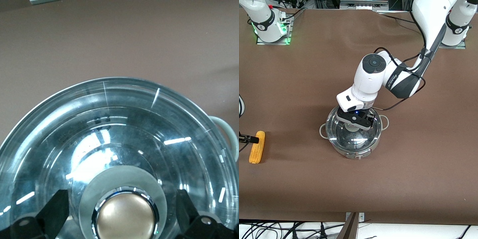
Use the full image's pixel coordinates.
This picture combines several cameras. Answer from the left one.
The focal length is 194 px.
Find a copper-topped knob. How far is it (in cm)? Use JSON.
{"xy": [124, 218], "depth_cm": 13.8}
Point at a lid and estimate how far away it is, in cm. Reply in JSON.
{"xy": [123, 129], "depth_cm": 20.3}
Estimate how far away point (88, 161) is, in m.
0.19
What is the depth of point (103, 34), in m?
0.36
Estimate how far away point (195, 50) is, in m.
0.38
